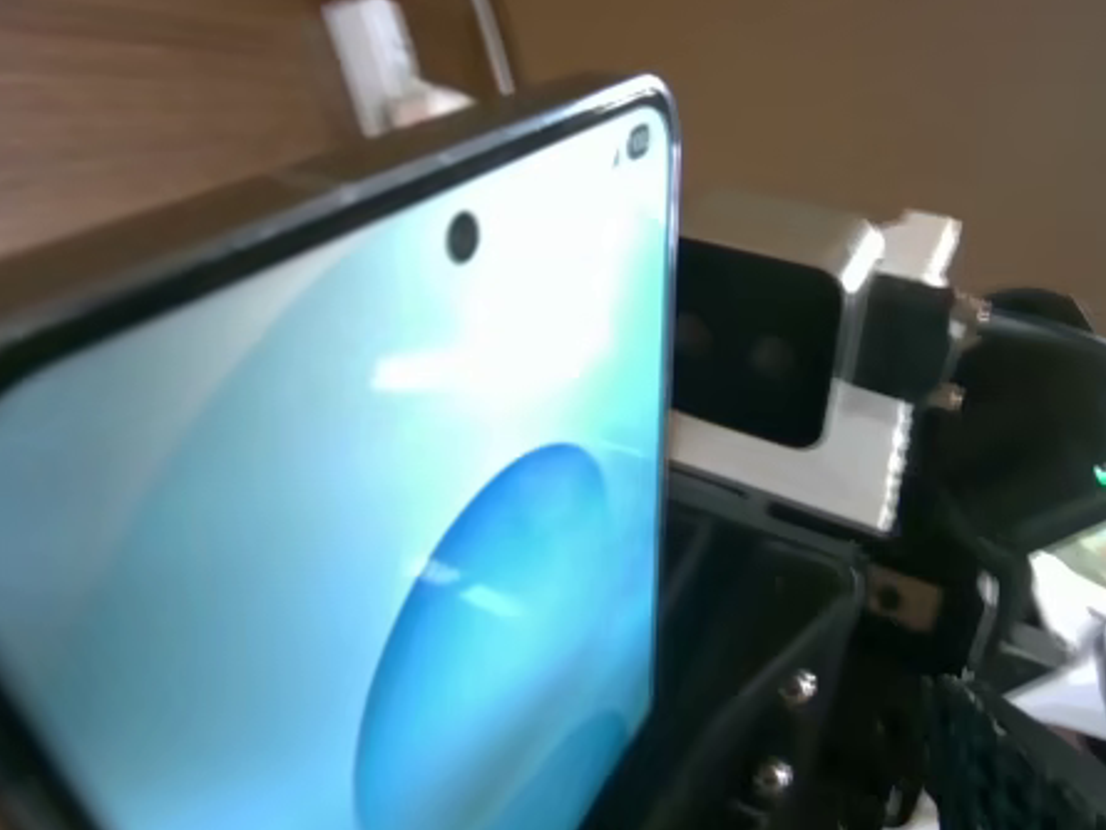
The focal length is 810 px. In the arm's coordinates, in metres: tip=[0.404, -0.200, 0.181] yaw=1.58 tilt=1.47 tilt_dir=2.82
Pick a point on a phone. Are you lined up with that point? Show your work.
Phone: at (301, 704)
Where the gripper would land if lowered vertically: left of the picture
Gap right in the picture: about -0.035 m (measured parallel to the ground, though from here the point appears right of the landing spot)
Gap up in the picture: about -0.013 m
Picture right, in the arm's axes = (cos(yaw), sin(yaw)) = (cos(1.58), sin(1.58)) = (-0.009, 1.000)
Picture up, in the arm's axes = (-sin(yaw), cos(yaw)) = (-1.000, -0.009)
Move = gap right * picture right + gap up * picture up = -0.035 * (-0.009, 1.000) + (-0.013) * (-1.000, -0.009) = (0.013, -0.035) m
New position = tip + move = (0.404, -0.200) + (0.013, -0.035) = (0.417, -0.235) m
Distance to move = sqrt(0.013^2 + (-0.035)^2) = 0.037 m
Lined up (within 0.02 m)? 0.037 >= 0.02, so no
